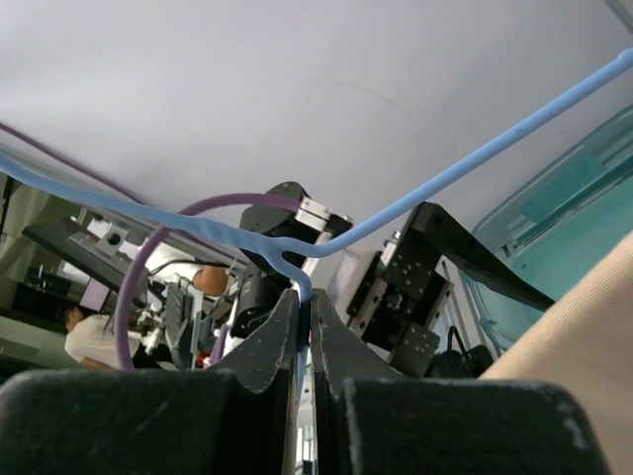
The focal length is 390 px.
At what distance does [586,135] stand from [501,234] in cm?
19.7

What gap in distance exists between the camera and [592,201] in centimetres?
58.6

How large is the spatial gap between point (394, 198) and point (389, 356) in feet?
1.433

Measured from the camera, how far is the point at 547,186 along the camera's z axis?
0.594 metres

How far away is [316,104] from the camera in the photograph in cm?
57.4

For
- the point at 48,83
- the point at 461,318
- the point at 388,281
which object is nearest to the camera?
the point at 388,281

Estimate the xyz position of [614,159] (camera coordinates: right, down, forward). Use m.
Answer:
(0.434, -0.118, 0.557)

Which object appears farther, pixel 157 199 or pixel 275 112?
pixel 157 199

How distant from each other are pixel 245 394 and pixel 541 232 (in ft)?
2.330

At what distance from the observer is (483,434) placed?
0.102 ft

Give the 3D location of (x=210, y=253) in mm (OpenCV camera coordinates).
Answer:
(-209, 26, 762)

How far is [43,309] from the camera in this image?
13.229 ft

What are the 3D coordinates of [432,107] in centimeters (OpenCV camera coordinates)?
(17.0, -19.5, 56.5)

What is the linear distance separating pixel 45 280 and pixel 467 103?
4670 mm

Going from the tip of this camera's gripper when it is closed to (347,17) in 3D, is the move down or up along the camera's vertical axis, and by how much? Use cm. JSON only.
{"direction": "up", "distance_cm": 30.5}

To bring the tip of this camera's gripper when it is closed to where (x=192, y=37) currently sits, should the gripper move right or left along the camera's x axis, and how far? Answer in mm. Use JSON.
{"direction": "left", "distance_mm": 163}

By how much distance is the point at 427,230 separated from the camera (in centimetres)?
25.6

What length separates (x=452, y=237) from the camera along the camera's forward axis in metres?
0.262

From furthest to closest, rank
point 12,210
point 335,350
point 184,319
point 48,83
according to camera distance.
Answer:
point 12,210
point 184,319
point 48,83
point 335,350

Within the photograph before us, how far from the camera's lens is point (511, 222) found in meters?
0.658

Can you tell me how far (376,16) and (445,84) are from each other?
135 mm

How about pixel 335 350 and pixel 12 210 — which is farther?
pixel 12 210

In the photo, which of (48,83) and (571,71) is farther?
(48,83)

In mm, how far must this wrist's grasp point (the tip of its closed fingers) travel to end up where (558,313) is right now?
121

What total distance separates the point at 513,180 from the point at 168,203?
614 mm

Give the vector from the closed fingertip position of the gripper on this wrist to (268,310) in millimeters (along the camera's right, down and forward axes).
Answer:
(-40, 44, 208)

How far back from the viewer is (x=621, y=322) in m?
0.168
